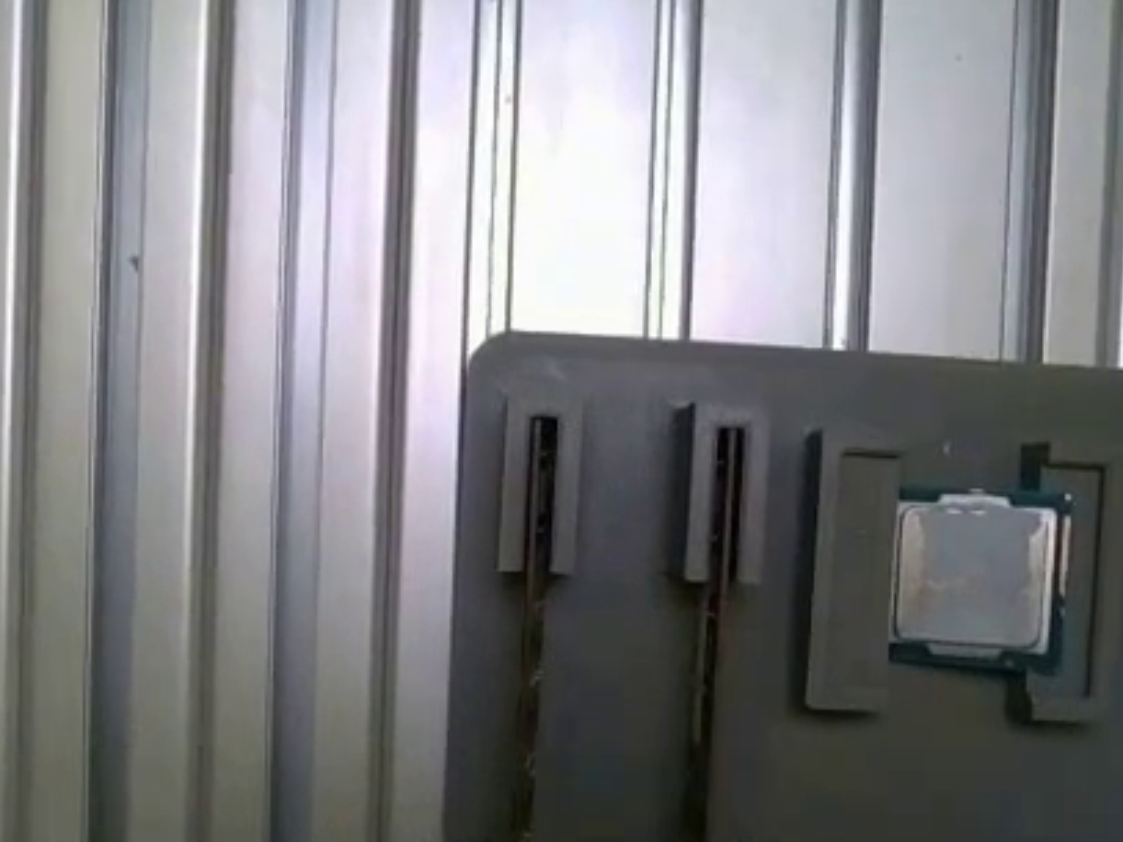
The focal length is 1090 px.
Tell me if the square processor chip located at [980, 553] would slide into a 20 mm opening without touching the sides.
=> no
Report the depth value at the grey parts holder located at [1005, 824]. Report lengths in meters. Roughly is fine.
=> Roughly 0.23 m.
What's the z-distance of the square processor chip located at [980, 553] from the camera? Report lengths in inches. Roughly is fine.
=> Maybe 9 in.
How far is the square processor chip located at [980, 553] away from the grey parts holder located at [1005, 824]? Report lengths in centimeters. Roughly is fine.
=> approx 6 cm
